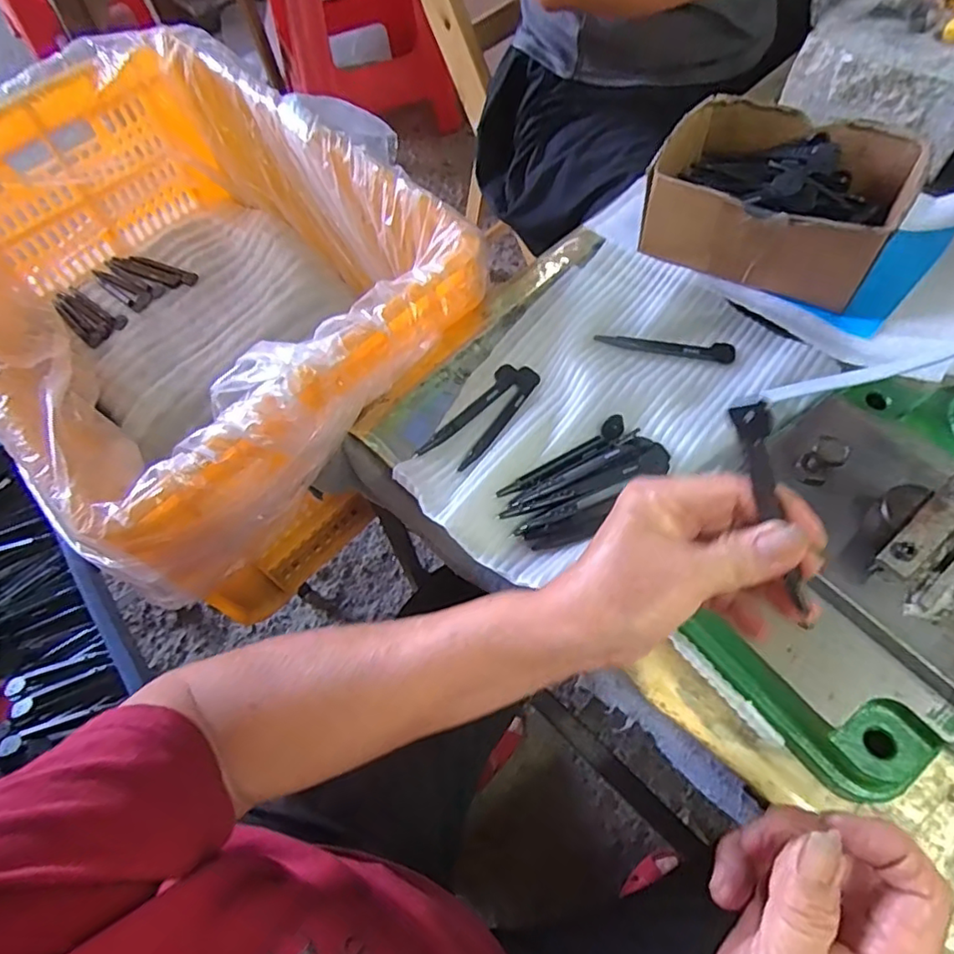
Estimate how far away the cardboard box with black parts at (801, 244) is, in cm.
45.1
